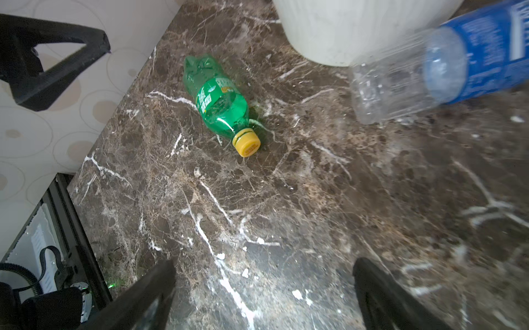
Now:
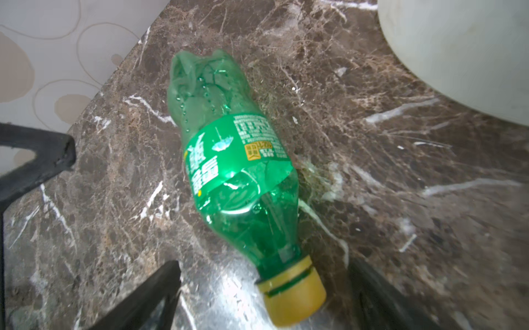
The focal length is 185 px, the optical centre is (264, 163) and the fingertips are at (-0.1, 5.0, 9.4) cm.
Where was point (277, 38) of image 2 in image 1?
[236, 43]
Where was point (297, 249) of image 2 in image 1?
[246, 125]
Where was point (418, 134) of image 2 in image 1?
[300, 78]
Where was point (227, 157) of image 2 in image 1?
[214, 93]
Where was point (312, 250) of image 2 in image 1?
[260, 138]
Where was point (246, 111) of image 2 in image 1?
[220, 76]
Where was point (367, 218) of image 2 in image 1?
[281, 118]
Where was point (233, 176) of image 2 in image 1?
[217, 100]
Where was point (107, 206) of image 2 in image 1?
[148, 157]
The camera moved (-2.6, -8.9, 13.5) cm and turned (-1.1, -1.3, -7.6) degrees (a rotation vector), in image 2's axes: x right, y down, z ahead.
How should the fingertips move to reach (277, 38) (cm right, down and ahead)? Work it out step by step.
Same point in image 1: (236, 43)
Lens distortion: small
Corrected for the turn = (236, 43) rotated by (1.1, 1.3, 7.6) degrees = (256, 36)
Parallax in x = 256 - 277 = -21 px
Pixels from centre = 256 - 264 = -8 px
Depth = (focal length × move right - pixels from centre × move ahead) / parallax = (185 × (-2.6) - (-8) × 13.5) / (-21) = (-481 - (-108)) / (-21) = -373 / (-21) = 17.8 cm
Right of the camera ≈ 1.2 cm
Down from the camera ≈ -11.3 cm
From the fingertips = (right, down, depth) - fingertips = (1.2, -11.3, 17.8) - (-0.1, 5.0, 9.4) = (1.3, -16.3, 8.4) cm
Is that point where the fingertips would close? no
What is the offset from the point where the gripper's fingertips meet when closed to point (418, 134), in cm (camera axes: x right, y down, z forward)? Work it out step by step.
Same point in image 1: (300, 78)
Lens distortion: small
Corrected for the turn = (300, 78) rotated by (1.1, 1.3, 7.6) degrees = (316, 79)
Parallax in x = 316 - 418 = -102 px
Pixels from centre = 316 - 264 = 52 px
Depth = (focal length × move right - pixels from centre × move ahead) / parallax = (185 × (-2.6) - 52 × 13.5) / (-102) = (-481 - 702) / (-102) = -1183 / (-102) = 11.6 cm
Right of the camera = (x - centre x) × depth / focal length = (418 - 264) × 11.6 / 185 = 9.7 cm
Down from the camera = (y - centre y) × depth / focal length = (134 - 163) × 11.6 / 185 = -1.8 cm
From the fingertips = (right, down, depth) - fingertips = (9.7, -1.8, 11.6) - (-0.1, 5.0, 9.4) = (9.8, -6.8, 2.2) cm
Is that point where the fingertips would close? no
